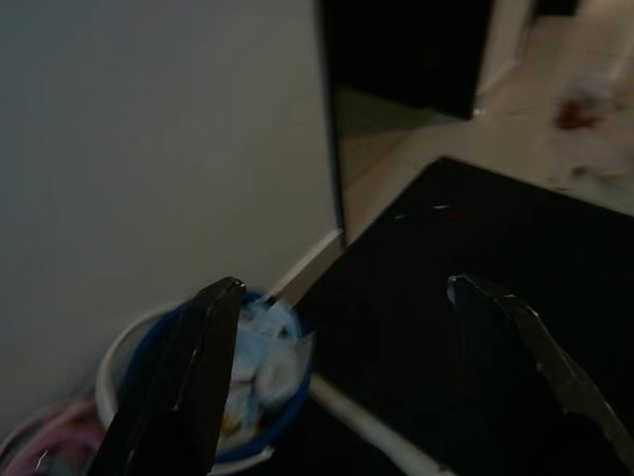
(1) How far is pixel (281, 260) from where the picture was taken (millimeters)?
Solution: 950 mm or so.
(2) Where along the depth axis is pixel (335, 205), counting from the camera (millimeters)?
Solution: 1027 mm from the camera.
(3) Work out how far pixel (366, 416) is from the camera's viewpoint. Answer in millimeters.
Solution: Roughly 829 mm from the viewpoint.
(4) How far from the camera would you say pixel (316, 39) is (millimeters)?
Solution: I'd say 747 mm.
